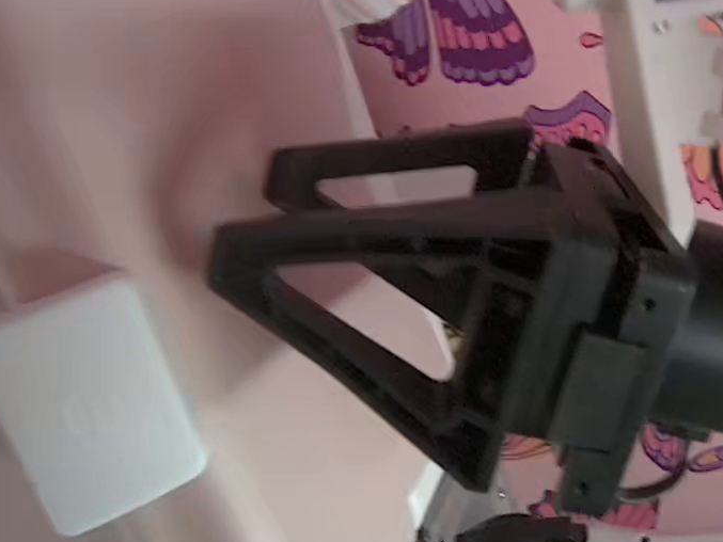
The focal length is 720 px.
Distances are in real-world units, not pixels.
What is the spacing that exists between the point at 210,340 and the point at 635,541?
324mm

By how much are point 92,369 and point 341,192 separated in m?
0.08

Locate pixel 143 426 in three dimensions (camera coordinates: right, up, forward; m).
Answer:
(-0.043, -0.031, 0.180)

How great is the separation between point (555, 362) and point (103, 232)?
100mm

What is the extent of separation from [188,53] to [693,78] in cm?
13.2

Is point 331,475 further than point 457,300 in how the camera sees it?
Yes

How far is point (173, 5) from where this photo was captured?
0.675 ft

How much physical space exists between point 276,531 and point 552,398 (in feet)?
0.26

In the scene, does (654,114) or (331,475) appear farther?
(331,475)

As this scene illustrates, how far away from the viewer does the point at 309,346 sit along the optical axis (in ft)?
0.59

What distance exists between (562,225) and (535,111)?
0.53 metres

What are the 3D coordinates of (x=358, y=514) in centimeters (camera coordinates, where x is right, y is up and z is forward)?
(0.2, -6.8, 23.1)

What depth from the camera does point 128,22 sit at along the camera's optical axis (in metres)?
0.19

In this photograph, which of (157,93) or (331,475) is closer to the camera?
(157,93)

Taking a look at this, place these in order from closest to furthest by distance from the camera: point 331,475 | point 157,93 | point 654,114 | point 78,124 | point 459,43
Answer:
point 654,114
point 78,124
point 157,93
point 331,475
point 459,43

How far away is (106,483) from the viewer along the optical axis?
182 millimetres

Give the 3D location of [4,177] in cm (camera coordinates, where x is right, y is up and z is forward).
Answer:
(-6.9, 1.9, 17.3)

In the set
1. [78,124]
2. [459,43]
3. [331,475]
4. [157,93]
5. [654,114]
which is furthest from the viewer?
[459,43]

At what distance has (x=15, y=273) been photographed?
0.18 metres

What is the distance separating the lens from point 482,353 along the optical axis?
6.57 inches

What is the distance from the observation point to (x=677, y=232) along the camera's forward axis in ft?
0.54

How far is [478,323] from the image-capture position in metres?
0.17

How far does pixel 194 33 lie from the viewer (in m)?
0.21
